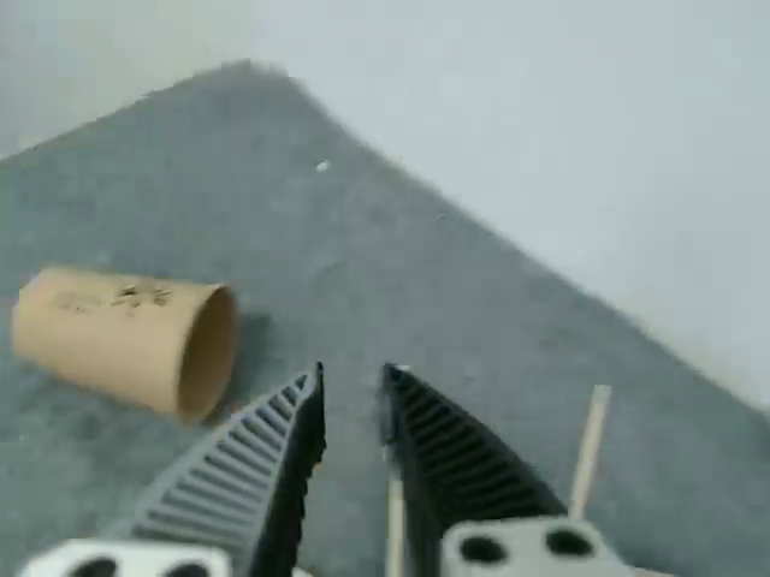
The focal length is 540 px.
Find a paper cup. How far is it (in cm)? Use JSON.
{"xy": [122, 338], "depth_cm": 27.0}
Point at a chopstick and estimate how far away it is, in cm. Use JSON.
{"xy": [588, 439], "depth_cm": 35.4}
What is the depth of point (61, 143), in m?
0.386
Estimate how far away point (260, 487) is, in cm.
8.7
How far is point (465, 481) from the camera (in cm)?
8.8
